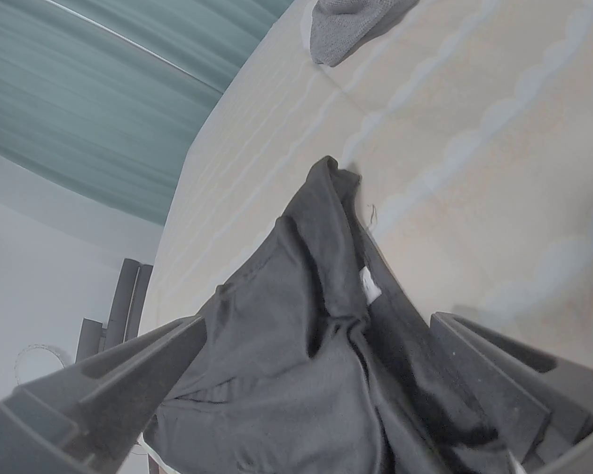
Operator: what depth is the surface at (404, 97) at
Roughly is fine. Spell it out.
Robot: Fifteen centimetres
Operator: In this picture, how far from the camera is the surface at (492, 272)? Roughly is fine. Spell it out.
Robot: Nine centimetres
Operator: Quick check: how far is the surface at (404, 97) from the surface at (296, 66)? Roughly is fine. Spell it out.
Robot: Twenty-nine centimetres
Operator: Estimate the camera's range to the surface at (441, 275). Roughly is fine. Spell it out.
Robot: Eleven centimetres
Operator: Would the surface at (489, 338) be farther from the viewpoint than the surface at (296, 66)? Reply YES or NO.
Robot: NO
